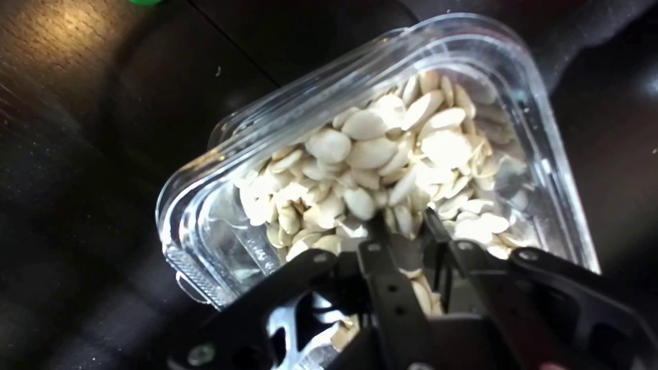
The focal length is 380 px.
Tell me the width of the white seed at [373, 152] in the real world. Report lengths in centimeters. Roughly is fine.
1 centimetre
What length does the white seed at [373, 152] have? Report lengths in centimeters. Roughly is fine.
2 centimetres
